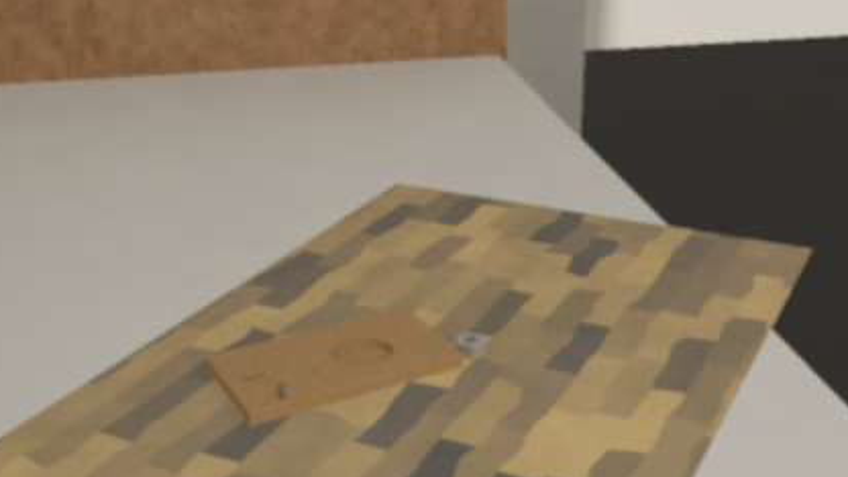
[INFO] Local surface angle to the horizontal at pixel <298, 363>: 0 degrees
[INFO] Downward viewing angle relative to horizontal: 22 degrees
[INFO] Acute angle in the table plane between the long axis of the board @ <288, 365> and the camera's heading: 62 degrees
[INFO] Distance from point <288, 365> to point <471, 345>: 13 cm
